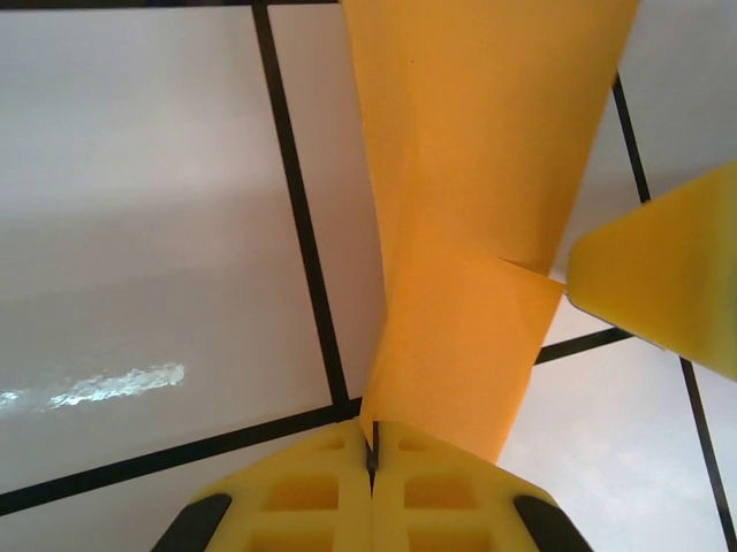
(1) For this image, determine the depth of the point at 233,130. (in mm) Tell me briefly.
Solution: The point at 233,130 lies at roughly 104 millimetres from the camera.
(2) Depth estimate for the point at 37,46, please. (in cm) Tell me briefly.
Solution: Relative to the camera, the point at 37,46 sits at a depth of 9.6 centimetres.
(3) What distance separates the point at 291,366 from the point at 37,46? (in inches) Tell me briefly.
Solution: The point at 291,366 and the point at 37,46 are 3.4 inches apart.
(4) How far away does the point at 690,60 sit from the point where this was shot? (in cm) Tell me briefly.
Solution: Looking through the camera, the point at 690,60 is about 14.3 centimetres away.
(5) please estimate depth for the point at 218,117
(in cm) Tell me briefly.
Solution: Measured from the camera, the point at 218,117 is 10.4 centimetres away.
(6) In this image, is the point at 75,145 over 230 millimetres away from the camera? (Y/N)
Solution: N.
